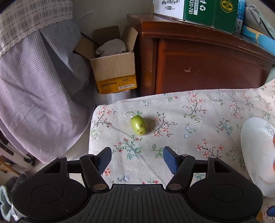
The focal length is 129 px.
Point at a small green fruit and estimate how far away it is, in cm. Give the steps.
Pixel: (138, 124)
Edges: (134, 115), (143, 135)
Size in pixels = sqrt((143 - 134)**2 + (135 - 115)**2) = 22 px
Physical size ~ 3.6 cm
Distance from the camera = focal length * physical size / size in pixels = 129 * 3.6 / 22 = 21.1 cm
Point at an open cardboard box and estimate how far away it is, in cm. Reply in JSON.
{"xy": [113, 65], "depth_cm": 33.1}
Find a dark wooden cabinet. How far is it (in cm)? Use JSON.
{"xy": [206, 65], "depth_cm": 22.7}
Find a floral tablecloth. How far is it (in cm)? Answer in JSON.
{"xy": [189, 120], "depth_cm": 23.9}
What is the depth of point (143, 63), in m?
0.32
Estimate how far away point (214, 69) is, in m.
0.24
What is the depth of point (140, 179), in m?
0.17
